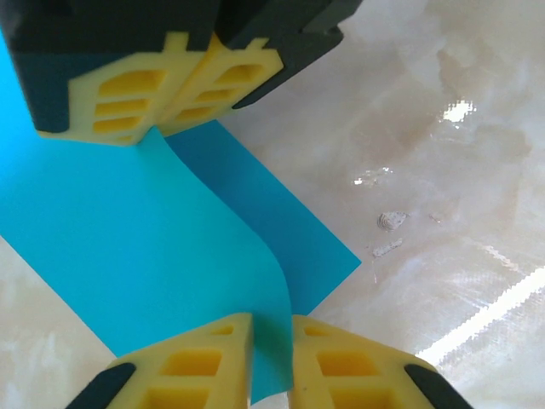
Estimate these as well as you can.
Depth reading at the sheet at (129,256), in cm? Just the number. -> 12.1
Tell me the distance from the viewpoint to the point at (128,101). (Unit: cm) Just the number. -> 7.9
Determine whether the point at (519,319) is positioned at a distance of less than 20 cm from the camera. -> Yes
depth of the point at (381,332)
(Unit: cm) Just the number. -> 11.8
Tell me the distance from the viewpoint to the point at (274,110). (Unit: cm) Just the number. -> 12.6
